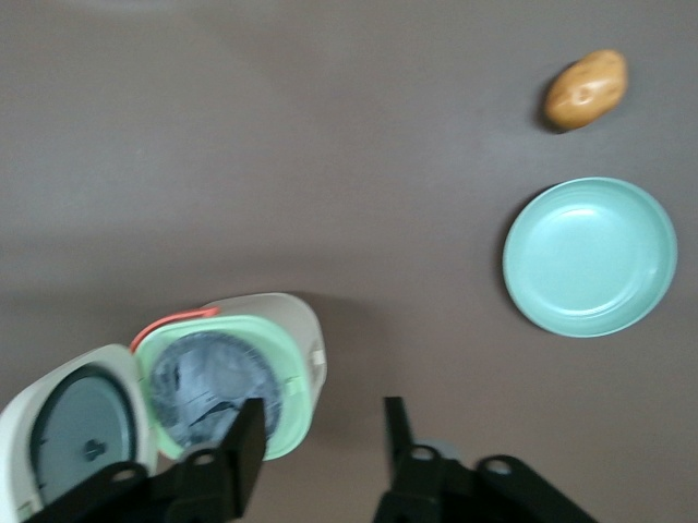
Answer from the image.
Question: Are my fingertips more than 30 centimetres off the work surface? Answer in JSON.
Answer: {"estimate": true}

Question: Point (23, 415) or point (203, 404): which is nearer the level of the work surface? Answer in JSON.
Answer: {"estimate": "point (203, 404)"}

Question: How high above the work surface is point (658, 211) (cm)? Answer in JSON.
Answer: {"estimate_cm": 2.3}

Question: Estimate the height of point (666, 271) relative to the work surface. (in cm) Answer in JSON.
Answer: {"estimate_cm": 2.0}

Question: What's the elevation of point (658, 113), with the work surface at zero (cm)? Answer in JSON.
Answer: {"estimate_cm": 0.0}

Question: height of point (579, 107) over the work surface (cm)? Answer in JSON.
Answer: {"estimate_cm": 4.7}

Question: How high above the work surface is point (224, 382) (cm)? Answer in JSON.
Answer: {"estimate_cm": 17.3}

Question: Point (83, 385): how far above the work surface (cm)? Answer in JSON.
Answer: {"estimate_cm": 23.4}

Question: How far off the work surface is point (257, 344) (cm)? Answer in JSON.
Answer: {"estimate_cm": 17.1}

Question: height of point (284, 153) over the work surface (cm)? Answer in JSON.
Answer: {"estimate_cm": 0.0}

